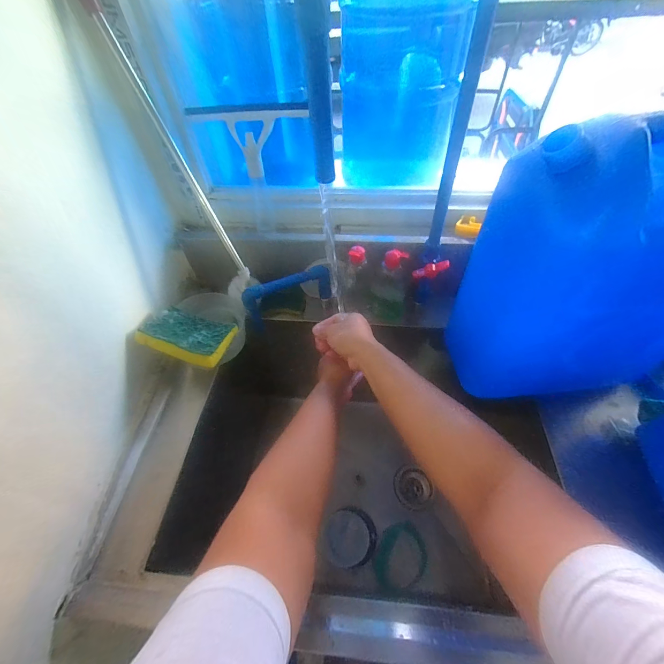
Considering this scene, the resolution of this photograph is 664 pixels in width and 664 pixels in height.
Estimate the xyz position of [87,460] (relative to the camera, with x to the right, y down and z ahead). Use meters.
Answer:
(-0.346, 0.181, 0.449)

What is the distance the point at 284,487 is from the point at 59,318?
0.355 metres

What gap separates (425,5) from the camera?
1.814 ft

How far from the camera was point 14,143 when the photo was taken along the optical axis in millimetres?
359

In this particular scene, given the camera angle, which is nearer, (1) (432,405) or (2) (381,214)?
(1) (432,405)

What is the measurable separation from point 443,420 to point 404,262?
354mm

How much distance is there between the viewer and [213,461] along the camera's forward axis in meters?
0.607

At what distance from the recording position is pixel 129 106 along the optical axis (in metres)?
0.530

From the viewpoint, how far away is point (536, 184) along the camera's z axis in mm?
340

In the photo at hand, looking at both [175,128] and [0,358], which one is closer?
[0,358]

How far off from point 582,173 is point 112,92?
66.6cm

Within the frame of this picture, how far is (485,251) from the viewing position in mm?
446

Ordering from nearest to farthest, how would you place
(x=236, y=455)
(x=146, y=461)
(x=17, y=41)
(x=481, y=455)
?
(x=481, y=455) < (x=17, y=41) < (x=146, y=461) < (x=236, y=455)

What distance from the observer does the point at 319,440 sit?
371 mm

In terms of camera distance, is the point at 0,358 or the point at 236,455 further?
the point at 236,455

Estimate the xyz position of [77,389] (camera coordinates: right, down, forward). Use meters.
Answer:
(-0.346, 0.077, 0.432)

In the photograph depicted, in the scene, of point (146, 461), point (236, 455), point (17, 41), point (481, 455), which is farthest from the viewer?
point (236, 455)

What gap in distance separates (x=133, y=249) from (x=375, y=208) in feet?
1.543

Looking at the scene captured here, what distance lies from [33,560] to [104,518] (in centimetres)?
10.8

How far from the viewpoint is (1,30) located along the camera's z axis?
0.342 m

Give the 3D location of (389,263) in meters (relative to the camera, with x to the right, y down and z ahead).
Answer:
(0.109, -0.129, 0.602)

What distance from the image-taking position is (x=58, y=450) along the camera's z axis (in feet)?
1.316

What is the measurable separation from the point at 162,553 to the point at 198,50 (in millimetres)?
877
